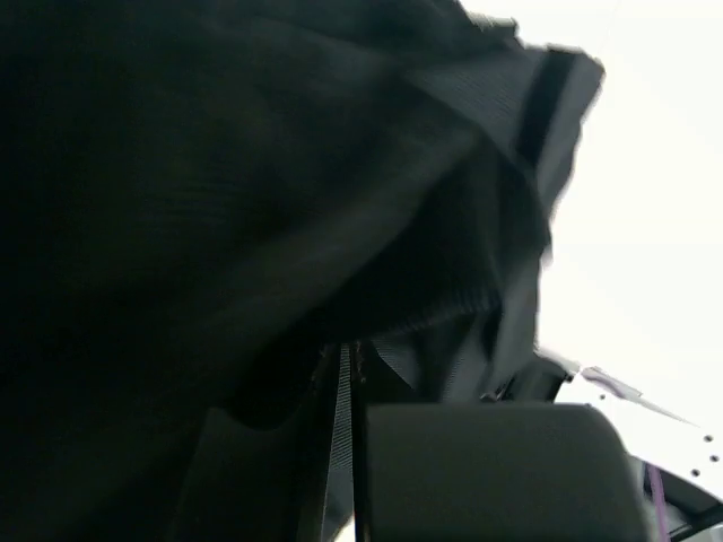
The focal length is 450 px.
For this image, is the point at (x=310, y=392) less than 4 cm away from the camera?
nope
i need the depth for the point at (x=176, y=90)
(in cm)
9.5 cm
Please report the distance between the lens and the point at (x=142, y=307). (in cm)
9.1 cm
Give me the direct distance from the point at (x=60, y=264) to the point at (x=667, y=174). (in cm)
72.5 cm
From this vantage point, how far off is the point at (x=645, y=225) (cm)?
66.8 cm
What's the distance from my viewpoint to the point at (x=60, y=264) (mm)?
84 mm
